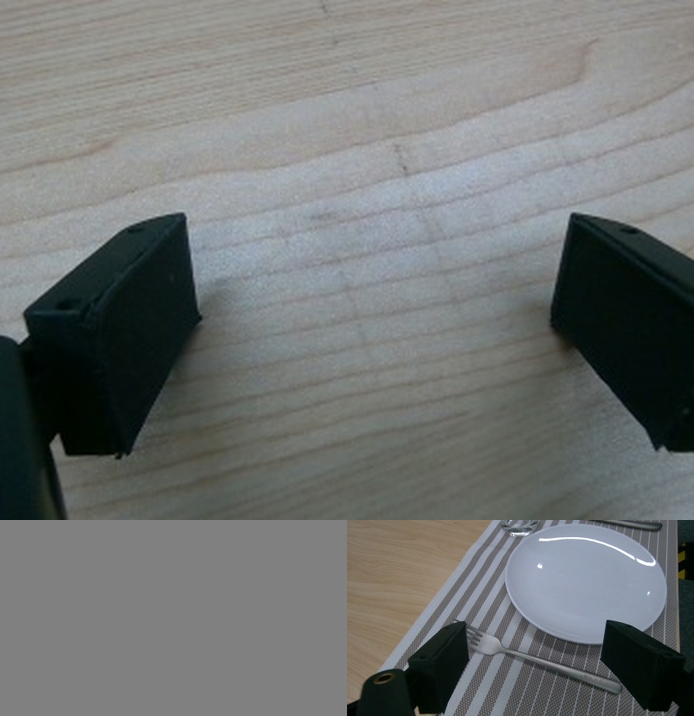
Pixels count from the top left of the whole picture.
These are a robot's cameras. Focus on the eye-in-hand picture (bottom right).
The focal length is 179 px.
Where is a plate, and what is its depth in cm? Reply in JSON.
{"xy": [588, 577], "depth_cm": 24.6}
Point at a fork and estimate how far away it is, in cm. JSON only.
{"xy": [539, 661], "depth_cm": 19.2}
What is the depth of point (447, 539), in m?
0.311
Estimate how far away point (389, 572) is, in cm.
27.9
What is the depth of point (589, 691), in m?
0.180
